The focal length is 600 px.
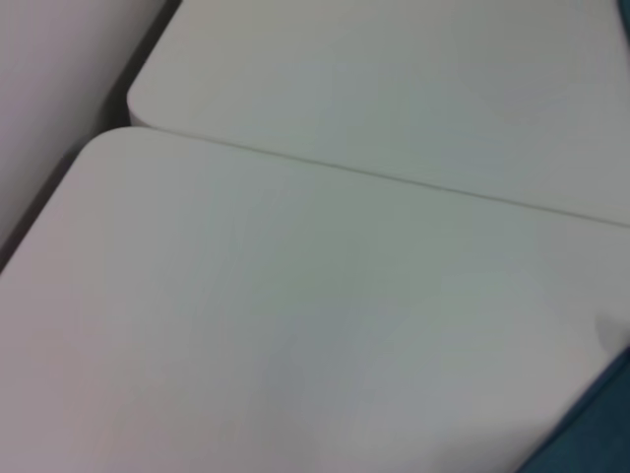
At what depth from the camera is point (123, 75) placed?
0.424m

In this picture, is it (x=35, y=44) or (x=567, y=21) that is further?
(x=567, y=21)

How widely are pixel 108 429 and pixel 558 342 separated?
0.203 meters

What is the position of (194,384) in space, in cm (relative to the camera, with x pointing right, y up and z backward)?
(-4.8, -6.1, -25.2)

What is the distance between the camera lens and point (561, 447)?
0.251 meters

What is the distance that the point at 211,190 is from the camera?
0.324 metres

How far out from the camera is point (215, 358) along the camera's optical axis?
26.1 centimetres

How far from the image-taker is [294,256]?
30.1 cm

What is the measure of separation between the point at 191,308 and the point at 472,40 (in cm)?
30.5

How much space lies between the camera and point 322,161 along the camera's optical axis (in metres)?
0.348

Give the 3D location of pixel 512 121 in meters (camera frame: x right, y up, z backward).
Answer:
(0.132, 0.077, -0.390)

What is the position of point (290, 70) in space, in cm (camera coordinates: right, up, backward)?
(-1.2, 11.3, -40.1)

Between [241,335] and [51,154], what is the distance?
0.562ft

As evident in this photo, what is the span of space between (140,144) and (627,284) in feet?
0.893

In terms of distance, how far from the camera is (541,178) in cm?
35.8

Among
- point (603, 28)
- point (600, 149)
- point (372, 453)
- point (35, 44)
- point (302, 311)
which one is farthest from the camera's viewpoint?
point (603, 28)

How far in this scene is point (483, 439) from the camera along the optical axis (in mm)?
251

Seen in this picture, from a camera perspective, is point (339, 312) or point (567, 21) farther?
point (567, 21)

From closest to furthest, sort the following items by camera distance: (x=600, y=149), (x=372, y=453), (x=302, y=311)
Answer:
(x=372, y=453) → (x=302, y=311) → (x=600, y=149)

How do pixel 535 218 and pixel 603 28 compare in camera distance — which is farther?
pixel 603 28

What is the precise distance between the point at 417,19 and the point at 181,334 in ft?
1.044

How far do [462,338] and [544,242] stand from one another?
0.084 meters

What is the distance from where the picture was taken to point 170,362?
25.8 cm
